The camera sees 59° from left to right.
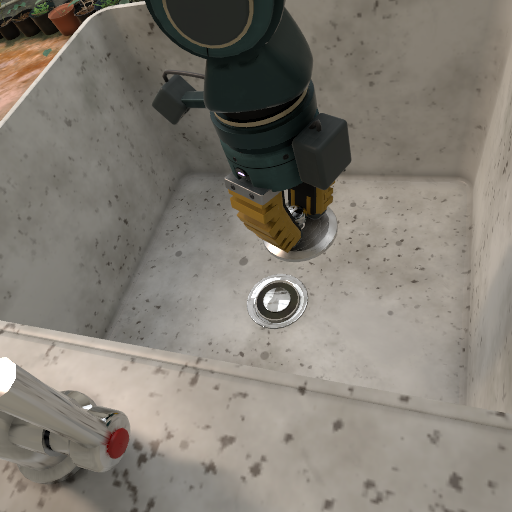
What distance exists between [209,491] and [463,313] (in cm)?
44.9

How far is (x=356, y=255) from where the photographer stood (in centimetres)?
66.9

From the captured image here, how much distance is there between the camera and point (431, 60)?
571 mm

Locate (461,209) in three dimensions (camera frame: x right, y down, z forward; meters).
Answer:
(0.303, -0.069, 0.669)

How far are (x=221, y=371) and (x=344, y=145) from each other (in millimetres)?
160

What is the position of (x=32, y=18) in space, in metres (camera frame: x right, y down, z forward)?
(-1.359, -1.444, 2.754)

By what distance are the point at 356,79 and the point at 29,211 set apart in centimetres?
46.2

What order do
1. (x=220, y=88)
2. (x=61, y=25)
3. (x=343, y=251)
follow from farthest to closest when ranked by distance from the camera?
(x=61, y=25) → (x=343, y=251) → (x=220, y=88)

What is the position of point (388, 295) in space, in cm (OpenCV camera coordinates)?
(18.1, 5.4, 61.9)

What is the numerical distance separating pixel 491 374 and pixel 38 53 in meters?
3.072

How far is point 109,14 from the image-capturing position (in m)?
0.648

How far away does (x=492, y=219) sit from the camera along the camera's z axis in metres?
0.493

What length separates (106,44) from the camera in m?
0.669

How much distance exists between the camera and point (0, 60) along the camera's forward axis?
9.212 ft

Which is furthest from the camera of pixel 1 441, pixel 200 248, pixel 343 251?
pixel 200 248

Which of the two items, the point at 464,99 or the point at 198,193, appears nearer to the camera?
the point at 464,99

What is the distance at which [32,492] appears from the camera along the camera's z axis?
0.262m

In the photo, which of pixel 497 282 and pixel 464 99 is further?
pixel 464 99

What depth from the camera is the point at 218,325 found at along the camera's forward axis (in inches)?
25.97

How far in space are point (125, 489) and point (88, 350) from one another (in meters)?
0.098

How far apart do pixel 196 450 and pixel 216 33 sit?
0.718 ft

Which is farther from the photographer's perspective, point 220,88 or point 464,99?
point 464,99

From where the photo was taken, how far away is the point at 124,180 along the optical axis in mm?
721
